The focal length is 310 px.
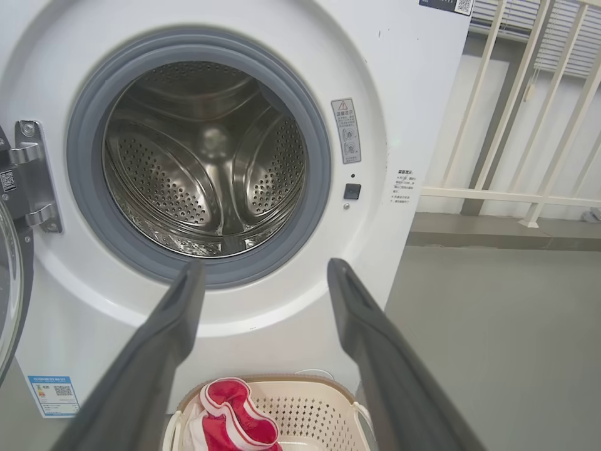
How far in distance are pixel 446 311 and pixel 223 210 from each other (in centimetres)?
75.2

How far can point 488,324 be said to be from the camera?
0.966 meters

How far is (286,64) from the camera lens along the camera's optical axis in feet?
1.128

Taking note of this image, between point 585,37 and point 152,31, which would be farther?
point 585,37

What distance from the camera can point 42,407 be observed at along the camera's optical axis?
1.541 feet

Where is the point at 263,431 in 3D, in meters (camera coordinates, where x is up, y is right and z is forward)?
(-0.315, -0.056, 0.465)

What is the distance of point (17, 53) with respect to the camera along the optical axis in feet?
0.850

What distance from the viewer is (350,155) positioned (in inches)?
16.11

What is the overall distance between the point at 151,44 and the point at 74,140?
0.143 metres

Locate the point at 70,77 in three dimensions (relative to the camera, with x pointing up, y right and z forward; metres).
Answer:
(0.160, -0.247, 0.293)

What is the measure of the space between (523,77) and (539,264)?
0.803 meters

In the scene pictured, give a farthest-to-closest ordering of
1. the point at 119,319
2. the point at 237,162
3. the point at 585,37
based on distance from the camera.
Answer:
the point at 585,37
the point at 237,162
the point at 119,319

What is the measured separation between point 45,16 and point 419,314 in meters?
1.042

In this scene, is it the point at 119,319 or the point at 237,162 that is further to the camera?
the point at 237,162

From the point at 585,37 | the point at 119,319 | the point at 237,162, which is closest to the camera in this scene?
the point at 119,319

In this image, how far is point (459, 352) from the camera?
0.837m

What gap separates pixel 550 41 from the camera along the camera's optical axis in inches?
51.11

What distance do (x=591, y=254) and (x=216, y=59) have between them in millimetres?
1914

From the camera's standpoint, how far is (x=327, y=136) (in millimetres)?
394

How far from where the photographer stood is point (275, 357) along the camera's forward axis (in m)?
0.515

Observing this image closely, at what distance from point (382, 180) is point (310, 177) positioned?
96 millimetres

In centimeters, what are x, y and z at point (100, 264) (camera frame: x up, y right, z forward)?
(-5.5, -27.9, 39.6)

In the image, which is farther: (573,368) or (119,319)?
(573,368)
